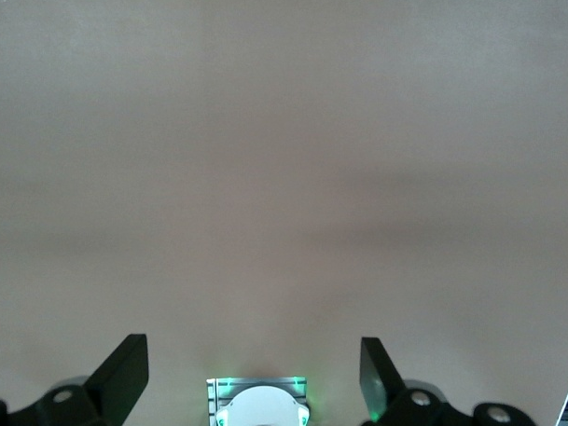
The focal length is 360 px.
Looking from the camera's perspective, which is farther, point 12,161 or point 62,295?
point 62,295

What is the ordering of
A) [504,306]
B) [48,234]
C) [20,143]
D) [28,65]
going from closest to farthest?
[28,65]
[20,143]
[48,234]
[504,306]

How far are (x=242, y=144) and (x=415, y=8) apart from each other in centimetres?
31.4

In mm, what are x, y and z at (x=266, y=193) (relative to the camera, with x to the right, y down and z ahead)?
(-29, -32, 586)

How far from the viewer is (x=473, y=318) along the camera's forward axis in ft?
2.292

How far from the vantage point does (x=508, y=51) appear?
0.538 metres

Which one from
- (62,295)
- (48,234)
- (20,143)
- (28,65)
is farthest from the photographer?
(62,295)

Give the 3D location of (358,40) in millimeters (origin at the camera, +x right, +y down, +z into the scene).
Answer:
(108, -249, 518)

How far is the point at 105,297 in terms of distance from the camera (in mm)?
631

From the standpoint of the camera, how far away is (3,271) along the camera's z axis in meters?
0.601

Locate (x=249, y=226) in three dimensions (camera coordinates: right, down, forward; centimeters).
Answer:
(-5.8, 2.3, 60.3)

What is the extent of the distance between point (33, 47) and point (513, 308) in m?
0.917

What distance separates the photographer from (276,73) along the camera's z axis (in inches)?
20.68

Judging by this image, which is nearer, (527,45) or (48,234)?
(527,45)

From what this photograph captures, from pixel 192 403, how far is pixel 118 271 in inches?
12.62

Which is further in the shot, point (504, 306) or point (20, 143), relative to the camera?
point (504, 306)

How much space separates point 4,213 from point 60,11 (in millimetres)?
322

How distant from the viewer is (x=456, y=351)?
0.725 metres

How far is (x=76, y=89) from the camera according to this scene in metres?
0.514

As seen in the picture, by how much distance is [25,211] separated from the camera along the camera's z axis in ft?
1.868

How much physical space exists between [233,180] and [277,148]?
0.282ft

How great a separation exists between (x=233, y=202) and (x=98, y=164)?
216 mm

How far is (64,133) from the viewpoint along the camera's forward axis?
53.3cm
